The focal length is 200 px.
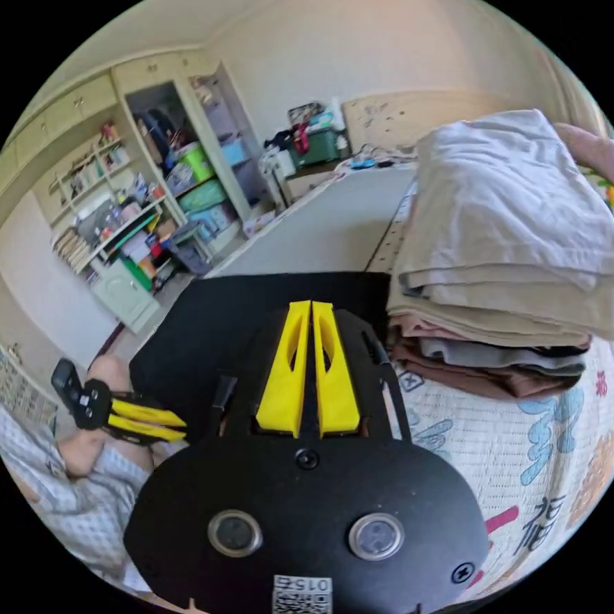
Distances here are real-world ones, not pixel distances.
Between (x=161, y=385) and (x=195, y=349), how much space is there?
171 millimetres

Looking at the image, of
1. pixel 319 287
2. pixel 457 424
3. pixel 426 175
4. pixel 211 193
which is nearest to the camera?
pixel 457 424

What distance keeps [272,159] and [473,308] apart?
3.346 metres

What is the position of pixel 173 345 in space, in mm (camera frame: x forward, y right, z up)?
(634, -498, -142)

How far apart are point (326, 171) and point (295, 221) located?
1746mm

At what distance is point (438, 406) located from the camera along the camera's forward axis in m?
0.307

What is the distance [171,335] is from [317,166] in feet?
9.872

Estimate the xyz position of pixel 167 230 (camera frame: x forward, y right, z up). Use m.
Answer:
(2.751, -2.389, 1.312)

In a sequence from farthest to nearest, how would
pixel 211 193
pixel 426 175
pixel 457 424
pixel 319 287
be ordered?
pixel 211 193, pixel 319 287, pixel 426 175, pixel 457 424

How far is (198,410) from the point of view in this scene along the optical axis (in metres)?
0.423

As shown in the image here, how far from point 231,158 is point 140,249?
2485 mm

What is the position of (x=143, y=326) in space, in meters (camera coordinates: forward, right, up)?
(2.710, -2.800, -0.315)

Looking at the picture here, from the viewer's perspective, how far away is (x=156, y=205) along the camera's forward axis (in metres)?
2.445

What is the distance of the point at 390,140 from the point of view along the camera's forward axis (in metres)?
2.061

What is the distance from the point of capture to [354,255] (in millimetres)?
693

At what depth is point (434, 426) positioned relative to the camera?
28.5cm

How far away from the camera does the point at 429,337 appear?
1.171 feet

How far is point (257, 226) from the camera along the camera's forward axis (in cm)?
314.4

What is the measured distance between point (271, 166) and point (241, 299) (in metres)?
2.979

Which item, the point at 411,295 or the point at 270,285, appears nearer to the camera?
the point at 411,295

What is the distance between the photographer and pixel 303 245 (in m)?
0.871

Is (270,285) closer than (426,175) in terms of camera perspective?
No

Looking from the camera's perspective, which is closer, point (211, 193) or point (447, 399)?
point (447, 399)
